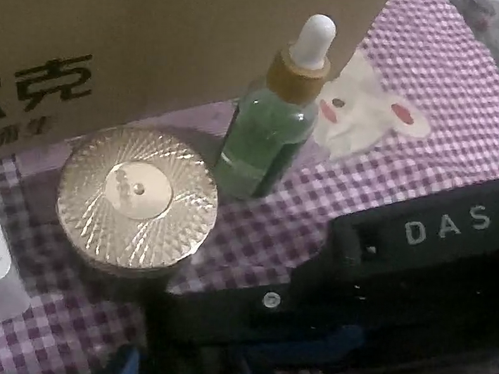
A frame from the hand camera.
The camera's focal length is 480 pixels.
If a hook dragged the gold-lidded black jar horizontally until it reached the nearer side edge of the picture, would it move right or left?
Left
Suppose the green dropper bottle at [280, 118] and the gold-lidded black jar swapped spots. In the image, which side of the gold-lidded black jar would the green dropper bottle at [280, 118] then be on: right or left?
Left
